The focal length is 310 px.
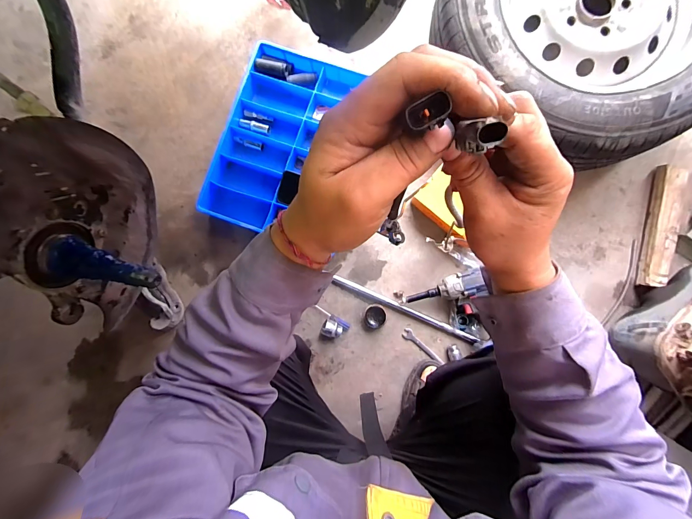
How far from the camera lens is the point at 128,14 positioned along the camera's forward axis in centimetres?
83.9

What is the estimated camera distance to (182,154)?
82.0 centimetres

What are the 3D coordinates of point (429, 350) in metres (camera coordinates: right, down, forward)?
(0.204, 0.223, 0.765)

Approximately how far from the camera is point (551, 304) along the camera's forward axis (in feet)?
0.814

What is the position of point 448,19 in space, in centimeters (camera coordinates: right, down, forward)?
(20.5, -48.1, 62.7)

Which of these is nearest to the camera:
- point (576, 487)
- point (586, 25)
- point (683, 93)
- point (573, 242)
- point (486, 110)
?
point (486, 110)

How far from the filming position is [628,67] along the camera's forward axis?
2.035 feet

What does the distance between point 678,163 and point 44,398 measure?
5.595 feet

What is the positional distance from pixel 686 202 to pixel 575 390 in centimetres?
82.7

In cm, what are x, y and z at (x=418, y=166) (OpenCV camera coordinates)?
(3.8, -4.9, 16.3)

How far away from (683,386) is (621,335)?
131 mm

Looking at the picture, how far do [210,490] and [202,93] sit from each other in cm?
88.9

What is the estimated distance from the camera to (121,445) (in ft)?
0.757

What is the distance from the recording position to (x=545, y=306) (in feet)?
0.818

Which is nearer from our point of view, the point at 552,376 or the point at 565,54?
the point at 552,376

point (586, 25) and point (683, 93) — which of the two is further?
point (586, 25)

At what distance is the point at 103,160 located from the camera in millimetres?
366

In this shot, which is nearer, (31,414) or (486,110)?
(486,110)

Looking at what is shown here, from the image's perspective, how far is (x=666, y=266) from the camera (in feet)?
2.379

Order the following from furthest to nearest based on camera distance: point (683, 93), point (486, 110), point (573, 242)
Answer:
point (573, 242) → point (683, 93) → point (486, 110)

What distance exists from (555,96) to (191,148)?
0.823 meters

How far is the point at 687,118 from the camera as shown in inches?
23.15

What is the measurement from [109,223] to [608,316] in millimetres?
1020
